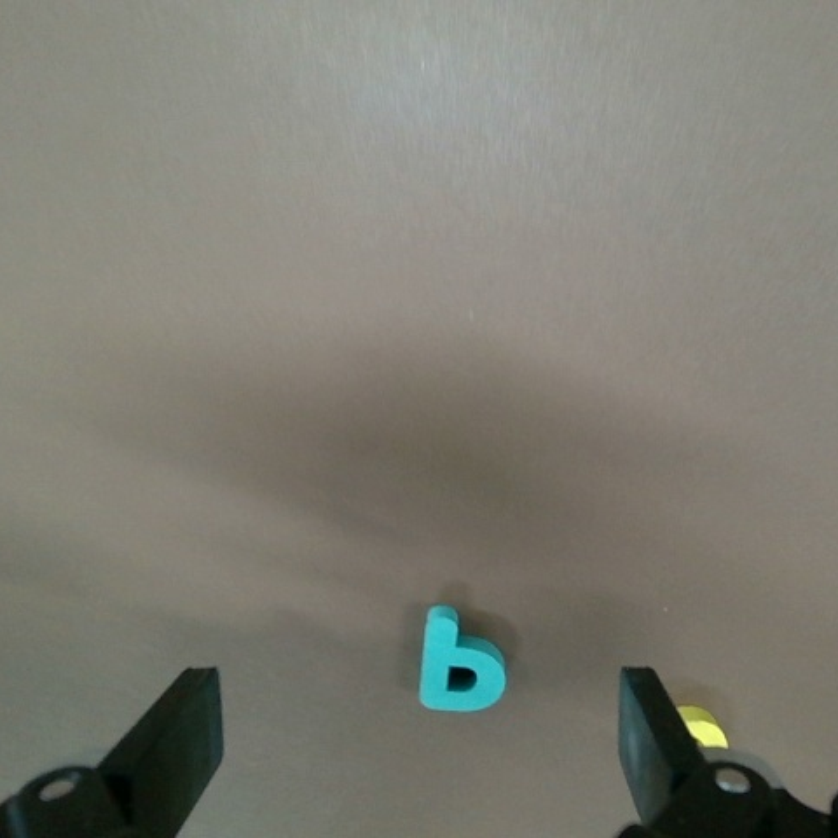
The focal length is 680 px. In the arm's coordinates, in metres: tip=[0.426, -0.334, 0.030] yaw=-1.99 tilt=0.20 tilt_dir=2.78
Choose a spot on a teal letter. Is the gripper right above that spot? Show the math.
Teal letter: at (461, 667)
Going straight down, the gripper lands at: (427, 598)
Error right in the picture ~ 0.010 m
Error up in the picture ~ -0.026 m
Picture right, in the arm's axes = (cos(yaw), sin(yaw)) = (cos(-1.99), sin(-1.99)) = (-0.407, -0.913)
Picture up, in the arm's axes = (-sin(yaw), cos(yaw)) = (0.913, -0.407)
Move = error right * picture right + error up * picture up = 0.010 * (-0.407, -0.913) + (-0.026) * (0.913, -0.407) = (-0.028, 0.001) m
Goal = tip + move = (0.426, -0.334) + (-0.028, 0.001) = (0.398, -0.333) m
Distance to move = sqrt((-0.028)**2 + 0.001**2) = 0.028 m
Lined up (within 0.02 m)? 0.028 >= 0.02, so no
